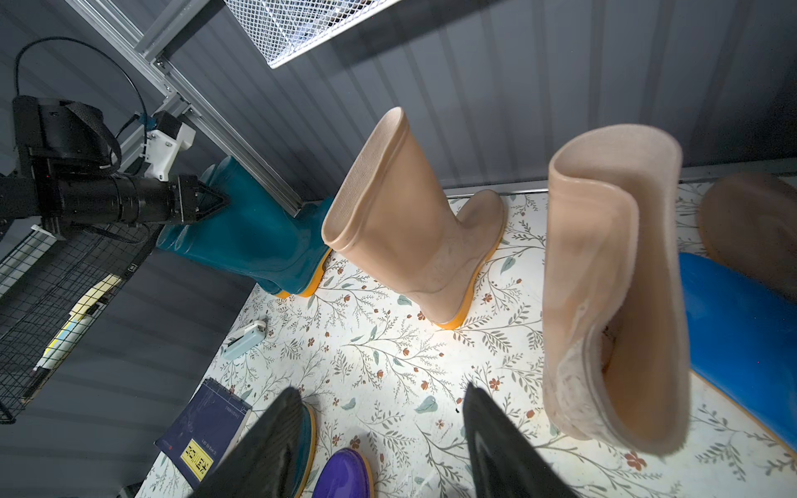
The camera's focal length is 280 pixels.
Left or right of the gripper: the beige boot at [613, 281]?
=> I'd say right.
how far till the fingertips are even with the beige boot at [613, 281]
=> Around 5.4 cm to go.
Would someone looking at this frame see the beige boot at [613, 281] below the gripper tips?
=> No.
